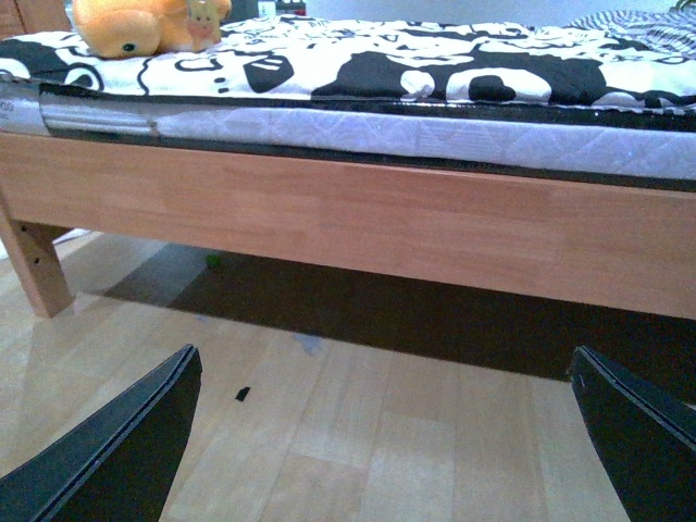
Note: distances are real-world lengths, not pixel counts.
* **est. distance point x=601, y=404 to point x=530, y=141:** 50 centimetres
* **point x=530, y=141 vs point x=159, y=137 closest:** point x=530, y=141
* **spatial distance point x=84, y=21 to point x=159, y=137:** 23 centimetres
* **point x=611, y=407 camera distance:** 9 centimetres
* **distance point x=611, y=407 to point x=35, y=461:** 10 centimetres
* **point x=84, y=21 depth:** 68 centimetres
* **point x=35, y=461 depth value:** 7 centimetres
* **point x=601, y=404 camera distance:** 9 centimetres
